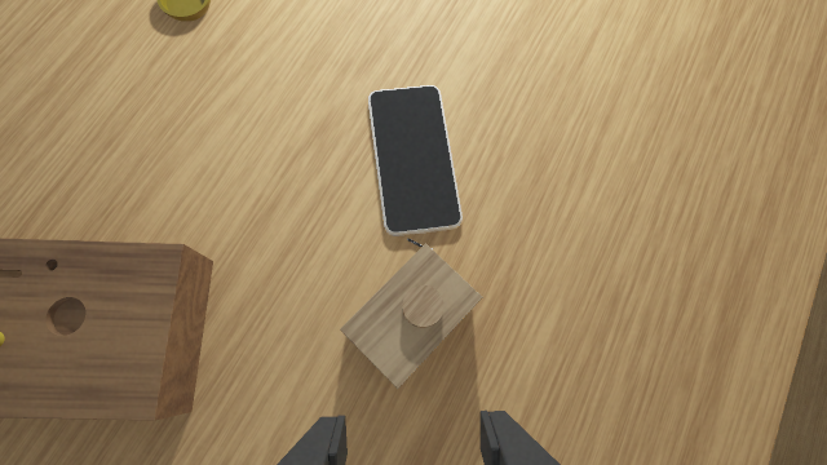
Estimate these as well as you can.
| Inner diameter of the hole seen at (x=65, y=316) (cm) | 2.7 |
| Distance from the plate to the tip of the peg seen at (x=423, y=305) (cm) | 1.0 |
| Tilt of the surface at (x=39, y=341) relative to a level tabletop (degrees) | 0 |
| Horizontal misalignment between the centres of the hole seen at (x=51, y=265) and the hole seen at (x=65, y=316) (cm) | 4.0 |
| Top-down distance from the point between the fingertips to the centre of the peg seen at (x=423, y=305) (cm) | 6.3 |
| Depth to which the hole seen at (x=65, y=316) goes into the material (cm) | 0.8 |
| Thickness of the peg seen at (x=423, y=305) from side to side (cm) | 3.0 |
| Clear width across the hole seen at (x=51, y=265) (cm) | 0.8 |
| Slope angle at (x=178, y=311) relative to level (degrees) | 89 |
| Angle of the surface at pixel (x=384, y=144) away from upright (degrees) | 90 |
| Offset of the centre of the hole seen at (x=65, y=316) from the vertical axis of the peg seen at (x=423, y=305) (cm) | 25.0 |
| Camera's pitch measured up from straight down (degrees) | 16 |
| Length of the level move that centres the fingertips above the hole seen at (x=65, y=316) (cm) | 24.0 |
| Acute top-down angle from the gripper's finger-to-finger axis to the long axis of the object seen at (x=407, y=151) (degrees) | 84 |
